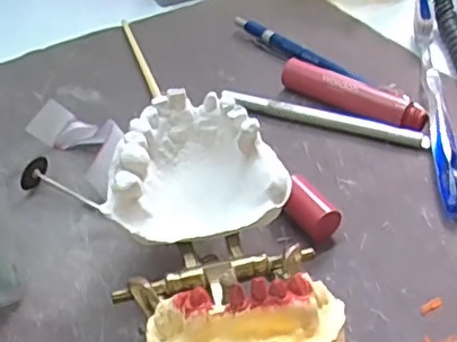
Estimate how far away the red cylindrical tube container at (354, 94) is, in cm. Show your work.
Edges: (281, 71), (426, 122)
True size ≈ 8.7 cm
Size in the image = √((426 - 281)² + (122 - 71)²) = 154 px
Focal length ≈ 640 px
Depth = focal length × true size / size in the image = 640 × 8.7 / 154 = 36.2 cm
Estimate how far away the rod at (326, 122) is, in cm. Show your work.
Edges: (221, 97), (429, 142)
True size ≈ 11.7 cm
Size in the image = √((429 - 221)² + (142 - 97)²) = 213 px
Depth = focal length × true size / size in the image = 640 × 11.7 / 213 = 35.2 cm
